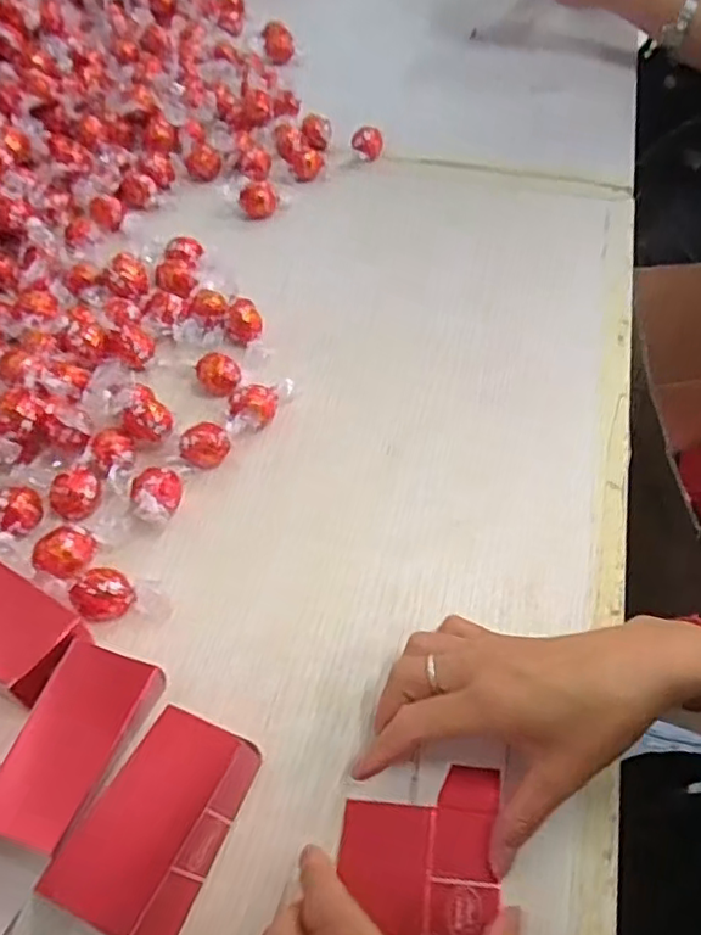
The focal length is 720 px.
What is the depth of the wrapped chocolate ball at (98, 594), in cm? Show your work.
Edge pixels: (68, 594), (136, 594)
Actual size ~ 3.8 cm
Size in the image = 136 - 68 = 68 px
Depth = focal length * actual size / size in the image = 720 * 3.8 / 68 = 40.2 cm
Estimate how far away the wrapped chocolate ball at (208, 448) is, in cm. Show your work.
Edge pixels: (178, 445), (231, 445)
Actual size ~ 3.4 cm
Size in the image = 231 - 178 = 53 px
Depth = focal length * actual size / size in the image = 720 * 3.4 / 53 = 46.2 cm
